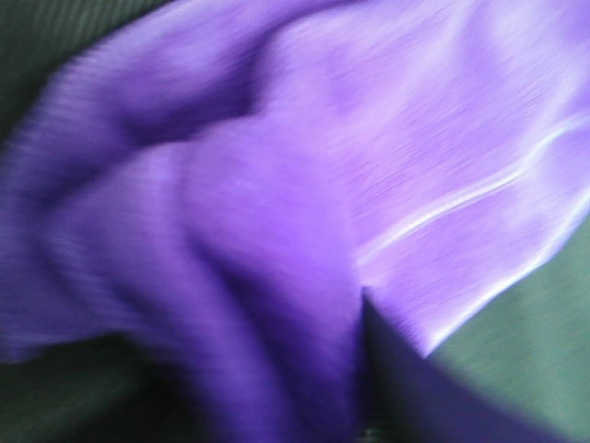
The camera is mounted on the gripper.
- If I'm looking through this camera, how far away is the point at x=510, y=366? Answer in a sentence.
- The distance between the camera and the point at x=510, y=366 comes out to 0.206 m.
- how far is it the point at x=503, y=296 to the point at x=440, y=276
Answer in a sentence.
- The real-world distance between the point at x=503, y=296 and the point at x=440, y=276 is approximately 0.059 m.
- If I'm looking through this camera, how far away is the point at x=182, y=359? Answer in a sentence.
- Looking through the camera, the point at x=182, y=359 is about 0.083 m away.
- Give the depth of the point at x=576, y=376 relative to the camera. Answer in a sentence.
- The point at x=576, y=376 appears at a camera distance of 0.244 m.
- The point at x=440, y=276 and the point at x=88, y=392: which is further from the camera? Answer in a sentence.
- Of the point at x=440, y=276 and the point at x=88, y=392, the one farther from the camera is the point at x=440, y=276.
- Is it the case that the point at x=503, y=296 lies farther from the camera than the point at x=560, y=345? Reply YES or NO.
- NO
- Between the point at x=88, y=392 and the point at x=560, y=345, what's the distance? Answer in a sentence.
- The vector from the point at x=88, y=392 to the point at x=560, y=345 has a length of 0.219 m.
